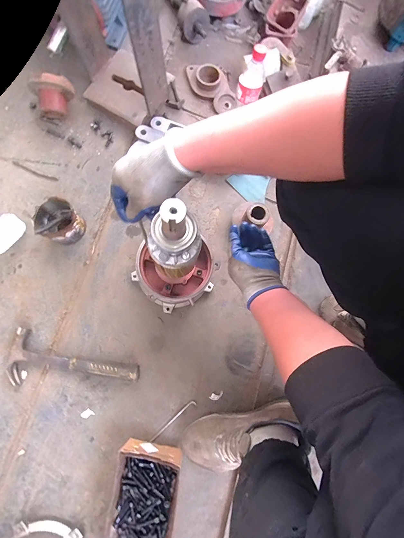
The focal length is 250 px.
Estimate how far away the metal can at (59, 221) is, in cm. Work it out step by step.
Edges: (32, 222), (85, 223)
True span parallel to the image plane ≈ 13.7 cm
Apparent span = √((85 − 32)² + (223 − 222)²) = 53 px
Depth = focal length × true span / apparent span = 250 × 13.7 / 53 = 64.6 cm
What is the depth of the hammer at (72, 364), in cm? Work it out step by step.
Edges: (13, 338), (137, 380)
True span parallel to the image plane ≈ 31.9 cm
Apparent span = √((137 − 13)² + (380 − 338)²) = 131 px
Depth = focal length × true span / apparent span = 250 × 31.9 / 131 = 60.9 cm
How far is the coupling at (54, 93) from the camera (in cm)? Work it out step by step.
Edges: (51, 73), (51, 119)
True span parallel to the image plane ≈ 13.1 cm
Apparent span = 119 − 73 = 46 px
Depth = focal length × true span / apparent span = 250 × 13.1 / 46 = 71.2 cm
